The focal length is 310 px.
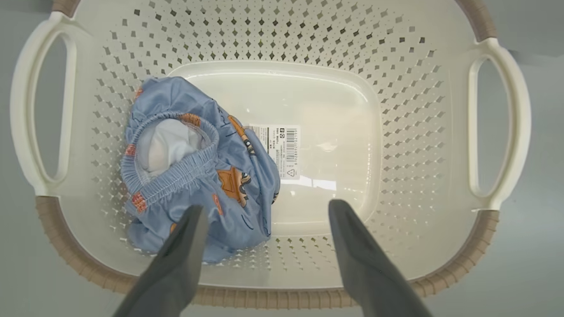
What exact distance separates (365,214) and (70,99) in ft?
0.900

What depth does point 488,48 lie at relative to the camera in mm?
212

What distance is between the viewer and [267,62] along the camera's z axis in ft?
1.053

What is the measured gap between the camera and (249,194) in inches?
10.83

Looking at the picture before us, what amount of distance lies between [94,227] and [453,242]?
241 mm

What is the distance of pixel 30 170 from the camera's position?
15.7 cm

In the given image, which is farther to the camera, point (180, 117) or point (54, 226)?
point (180, 117)

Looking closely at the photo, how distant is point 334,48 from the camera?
29.5 centimetres

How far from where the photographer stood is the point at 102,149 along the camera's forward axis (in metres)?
0.224

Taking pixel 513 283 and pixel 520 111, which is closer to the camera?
pixel 520 111

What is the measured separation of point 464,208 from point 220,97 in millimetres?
237

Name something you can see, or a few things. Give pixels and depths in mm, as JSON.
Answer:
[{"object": "clothes", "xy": [237, 172], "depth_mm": 264}]

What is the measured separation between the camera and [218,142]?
0.262 meters

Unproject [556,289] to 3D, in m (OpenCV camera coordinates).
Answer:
(0.318, 0.153, 0.369)

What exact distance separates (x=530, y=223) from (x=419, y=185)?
0.204 m

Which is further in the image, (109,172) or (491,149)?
(491,149)

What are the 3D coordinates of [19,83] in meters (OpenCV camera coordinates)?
(-0.138, -0.039, 0.150)

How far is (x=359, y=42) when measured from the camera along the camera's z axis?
0.285 metres
